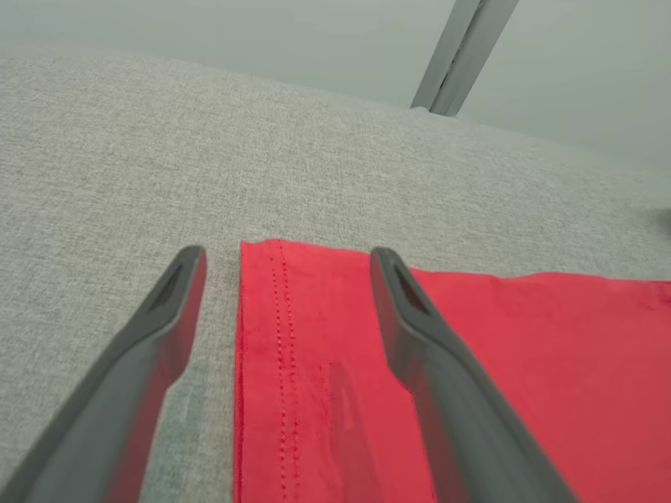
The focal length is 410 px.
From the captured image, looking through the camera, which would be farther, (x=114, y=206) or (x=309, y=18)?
(x=309, y=18)

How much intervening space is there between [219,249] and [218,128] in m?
0.096

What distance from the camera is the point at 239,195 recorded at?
19.6cm

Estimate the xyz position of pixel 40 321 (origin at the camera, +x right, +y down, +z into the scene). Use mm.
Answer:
(-101, 24, 128)

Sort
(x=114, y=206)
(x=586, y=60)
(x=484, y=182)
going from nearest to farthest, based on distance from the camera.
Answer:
(x=114, y=206) → (x=484, y=182) → (x=586, y=60)

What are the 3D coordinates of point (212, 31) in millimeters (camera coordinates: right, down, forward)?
(-161, -296, 517)

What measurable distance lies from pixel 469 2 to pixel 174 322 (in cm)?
59.4

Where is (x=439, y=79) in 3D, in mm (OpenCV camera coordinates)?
(149, -248, 600)

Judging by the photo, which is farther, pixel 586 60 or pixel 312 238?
pixel 586 60

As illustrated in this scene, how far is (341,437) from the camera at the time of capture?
0.437ft

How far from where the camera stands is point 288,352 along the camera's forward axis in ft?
0.477

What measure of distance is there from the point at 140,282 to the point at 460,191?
0.184m

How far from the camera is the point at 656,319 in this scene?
0.681 ft

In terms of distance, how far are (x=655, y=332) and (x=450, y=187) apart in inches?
4.61

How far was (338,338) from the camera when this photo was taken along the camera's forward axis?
0.509 ft

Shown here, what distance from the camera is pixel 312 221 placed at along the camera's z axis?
0.197 metres

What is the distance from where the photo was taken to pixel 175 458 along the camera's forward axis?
0.116 m

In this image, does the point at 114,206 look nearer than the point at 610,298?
Yes

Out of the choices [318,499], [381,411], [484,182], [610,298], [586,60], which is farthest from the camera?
[586,60]

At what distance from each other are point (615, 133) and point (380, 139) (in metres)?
0.588

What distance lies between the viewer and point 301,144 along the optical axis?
0.242 meters

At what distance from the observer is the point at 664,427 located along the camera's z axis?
17.0cm

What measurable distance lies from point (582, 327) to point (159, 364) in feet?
0.602
